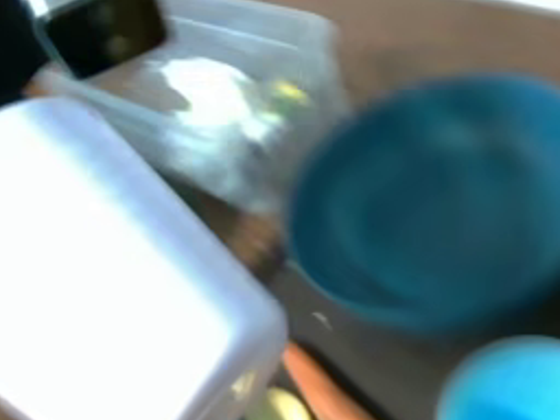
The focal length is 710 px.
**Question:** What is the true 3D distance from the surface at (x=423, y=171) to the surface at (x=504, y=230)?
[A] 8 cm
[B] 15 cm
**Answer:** A

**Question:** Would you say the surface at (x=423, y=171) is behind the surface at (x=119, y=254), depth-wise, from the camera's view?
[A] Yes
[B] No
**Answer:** A

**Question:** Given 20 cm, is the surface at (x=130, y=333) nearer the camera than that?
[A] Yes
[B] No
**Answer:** A

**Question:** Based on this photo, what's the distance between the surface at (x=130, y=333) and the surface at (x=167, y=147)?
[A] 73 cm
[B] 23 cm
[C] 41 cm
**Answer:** C

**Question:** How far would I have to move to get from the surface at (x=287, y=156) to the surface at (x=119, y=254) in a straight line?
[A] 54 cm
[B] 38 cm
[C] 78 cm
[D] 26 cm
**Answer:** B

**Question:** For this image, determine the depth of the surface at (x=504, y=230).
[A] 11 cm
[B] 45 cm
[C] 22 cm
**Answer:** B

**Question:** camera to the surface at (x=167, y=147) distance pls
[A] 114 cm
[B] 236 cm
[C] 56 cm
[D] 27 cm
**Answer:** C

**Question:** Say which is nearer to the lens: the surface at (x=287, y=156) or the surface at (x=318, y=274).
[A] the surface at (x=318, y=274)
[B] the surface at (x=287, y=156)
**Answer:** A

